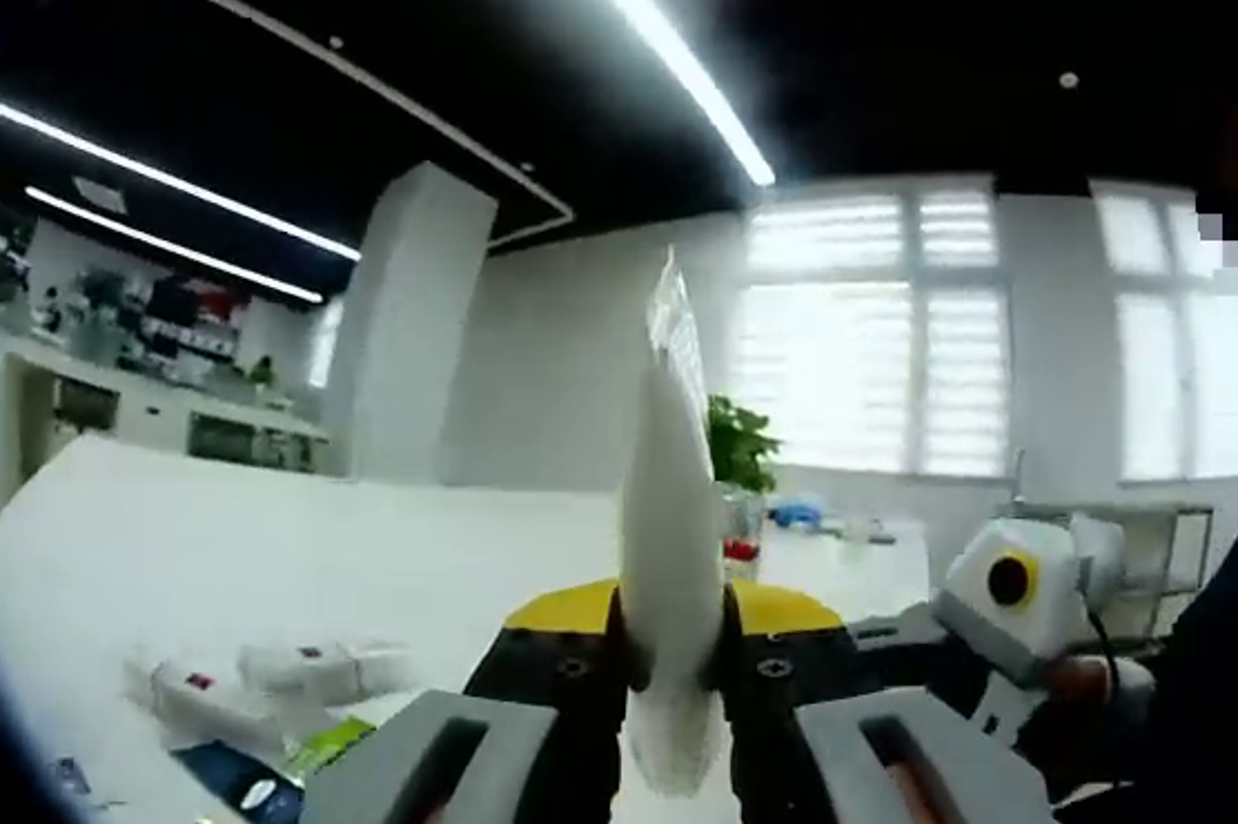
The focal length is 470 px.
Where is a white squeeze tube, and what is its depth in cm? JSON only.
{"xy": [671, 548], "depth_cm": 8.5}
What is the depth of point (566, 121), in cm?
256.1
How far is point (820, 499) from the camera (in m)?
2.344
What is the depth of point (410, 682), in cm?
23.9
